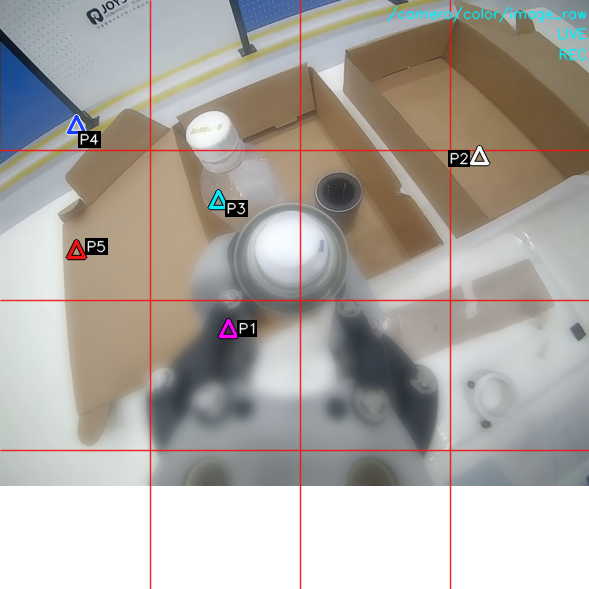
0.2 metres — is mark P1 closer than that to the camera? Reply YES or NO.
YES

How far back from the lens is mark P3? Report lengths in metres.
0.170 metres

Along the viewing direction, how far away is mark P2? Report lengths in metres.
0.302 metres

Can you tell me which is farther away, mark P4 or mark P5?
Mark P4

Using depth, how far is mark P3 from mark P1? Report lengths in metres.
0.115 metres

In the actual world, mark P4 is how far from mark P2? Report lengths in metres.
2.774 metres

